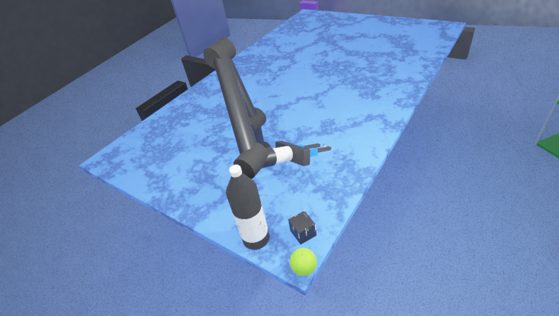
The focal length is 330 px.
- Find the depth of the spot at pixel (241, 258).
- I'd say 104.6 cm.
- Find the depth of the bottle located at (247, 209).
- I'd say 91.6 cm.
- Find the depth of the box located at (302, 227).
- I'd say 100.8 cm.
